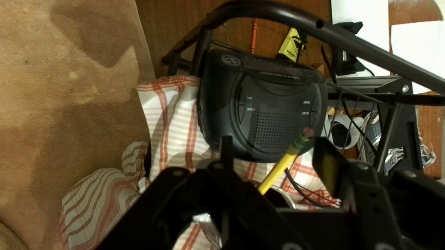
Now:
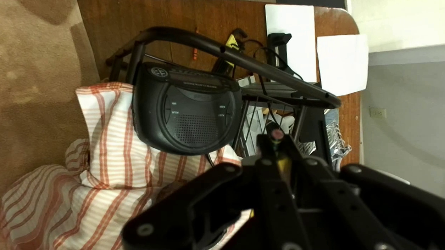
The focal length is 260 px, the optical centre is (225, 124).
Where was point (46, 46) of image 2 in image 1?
[105, 46]
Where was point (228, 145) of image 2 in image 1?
[309, 150]
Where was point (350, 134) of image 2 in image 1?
[430, 139]
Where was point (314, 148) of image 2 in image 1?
[402, 156]
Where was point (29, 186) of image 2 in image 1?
[87, 189]
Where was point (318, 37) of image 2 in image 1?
[393, 26]
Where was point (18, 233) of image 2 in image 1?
[76, 240]
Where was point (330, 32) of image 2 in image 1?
[407, 19]
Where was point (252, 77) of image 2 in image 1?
hidden
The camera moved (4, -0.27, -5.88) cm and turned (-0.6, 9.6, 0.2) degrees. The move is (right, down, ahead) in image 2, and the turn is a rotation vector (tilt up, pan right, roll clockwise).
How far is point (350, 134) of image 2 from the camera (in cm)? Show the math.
Match in image 1: (430, 139)
Lens distortion: small
With the camera's turn undone = (430, 139) rotated by (0.6, -9.6, -0.2) degrees = (367, 134)
Parallax in x = 367 - 350 = 17 px
Pixels from centre = 367 - 225 = 142 px
Depth = (focal length × move right - pixels from centre × move ahead) / parallax = (260 × 4 - 142 × (-5.88)) / 17 = (1040 - (-834.96)) / 17 = 1874.96 / 17 = 110.3 cm
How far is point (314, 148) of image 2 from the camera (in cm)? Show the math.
Match in image 1: (402, 156)
Lens distortion: small
With the camera's turn undone = (402, 156) rotated by (0.6, -9.6, -0.2) degrees = (344, 150)
Parallax in x = 344 - 314 = 30 px
Pixels from centre = 344 - 225 = 119 px
Depth = (focal length × move right - pixels from centre × move ahead) / parallax = (260 × 4 - 119 × (-5.88)) / 30 = (1040 - (-699.72)) / 30 = 1739.72 / 30 = 58.0 cm
